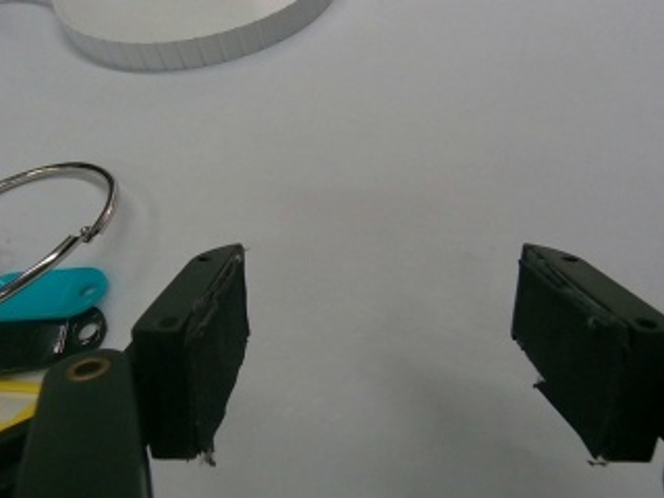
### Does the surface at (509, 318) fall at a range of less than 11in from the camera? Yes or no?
Yes.

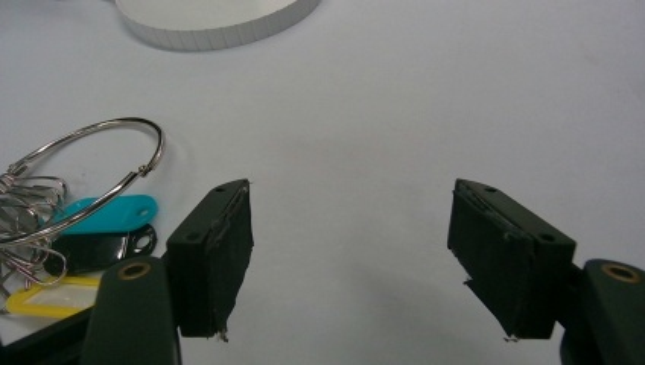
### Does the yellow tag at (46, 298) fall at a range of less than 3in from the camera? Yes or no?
No.

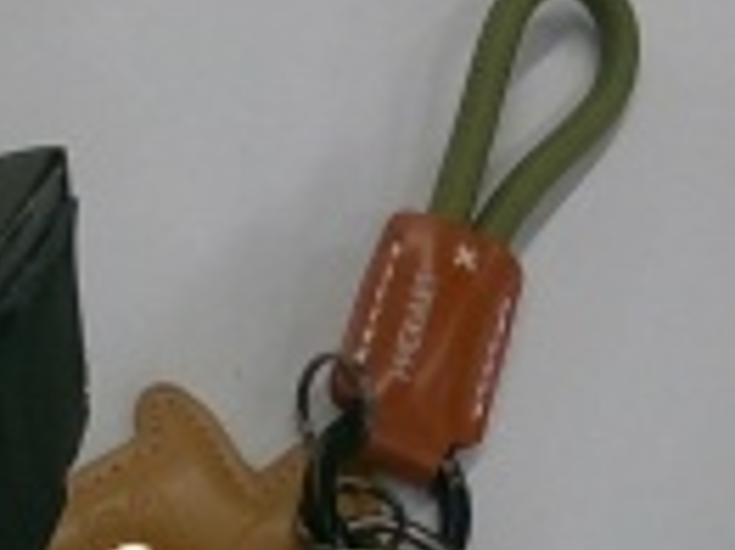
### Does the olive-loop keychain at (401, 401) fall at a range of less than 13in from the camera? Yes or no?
Yes.

